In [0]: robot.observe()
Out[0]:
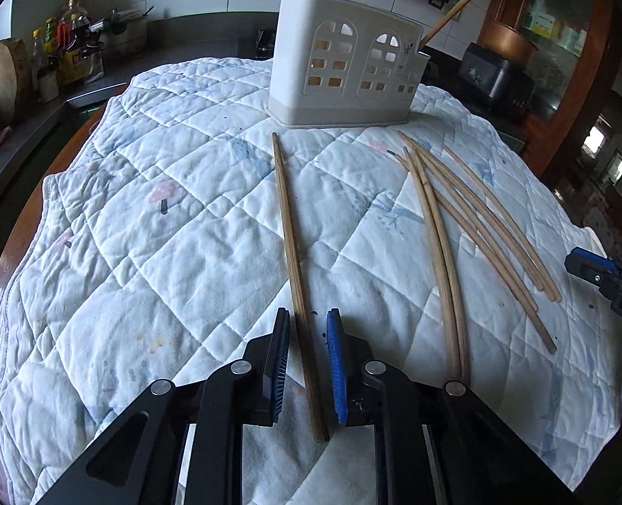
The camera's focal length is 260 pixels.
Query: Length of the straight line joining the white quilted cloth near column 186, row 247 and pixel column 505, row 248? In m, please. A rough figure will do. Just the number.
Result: 0.27
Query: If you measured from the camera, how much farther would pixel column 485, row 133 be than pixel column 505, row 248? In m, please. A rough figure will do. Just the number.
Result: 0.21
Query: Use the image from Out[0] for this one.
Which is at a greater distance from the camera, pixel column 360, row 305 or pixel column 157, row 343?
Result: pixel column 360, row 305
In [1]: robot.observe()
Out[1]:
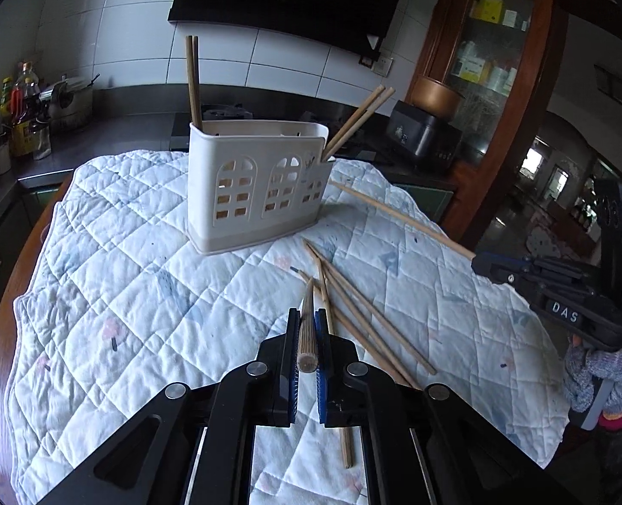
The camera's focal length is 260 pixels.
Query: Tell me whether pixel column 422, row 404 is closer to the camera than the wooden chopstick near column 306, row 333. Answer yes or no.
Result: Yes
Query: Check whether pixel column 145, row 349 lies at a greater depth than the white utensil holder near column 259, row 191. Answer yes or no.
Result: No
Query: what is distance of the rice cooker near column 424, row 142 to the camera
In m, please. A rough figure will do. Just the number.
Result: 0.92
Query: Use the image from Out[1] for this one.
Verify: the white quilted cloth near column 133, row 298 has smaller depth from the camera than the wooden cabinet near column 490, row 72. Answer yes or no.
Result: Yes
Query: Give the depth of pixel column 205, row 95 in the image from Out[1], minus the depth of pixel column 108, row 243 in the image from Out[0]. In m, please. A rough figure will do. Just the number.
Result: 0.72
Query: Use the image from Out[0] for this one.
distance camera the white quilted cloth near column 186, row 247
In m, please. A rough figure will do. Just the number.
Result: 0.15
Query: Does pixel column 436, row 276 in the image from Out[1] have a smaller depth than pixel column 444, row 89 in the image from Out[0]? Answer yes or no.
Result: Yes
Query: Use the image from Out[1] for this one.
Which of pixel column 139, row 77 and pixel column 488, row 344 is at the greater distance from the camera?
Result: pixel column 139, row 77
